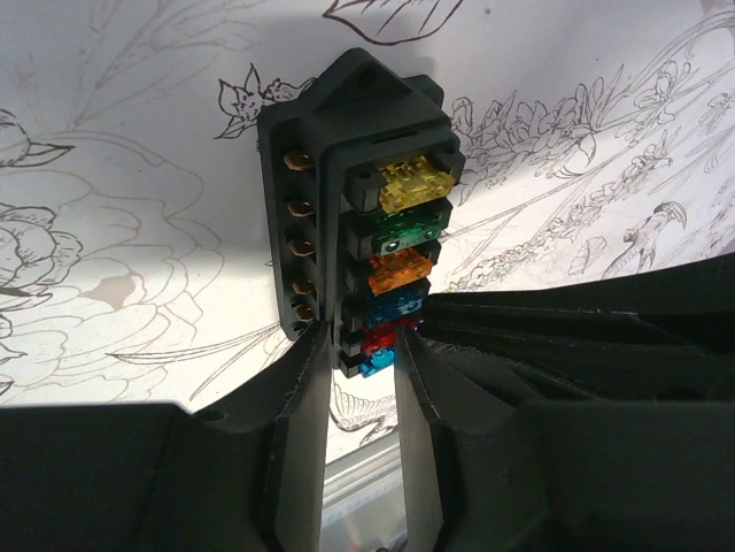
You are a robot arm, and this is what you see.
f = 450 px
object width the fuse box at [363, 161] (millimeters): 52
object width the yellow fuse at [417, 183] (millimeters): 11
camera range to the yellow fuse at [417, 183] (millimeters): 107
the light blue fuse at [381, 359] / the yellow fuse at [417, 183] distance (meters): 0.08
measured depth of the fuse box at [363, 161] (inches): 4
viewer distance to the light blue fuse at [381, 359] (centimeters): 16
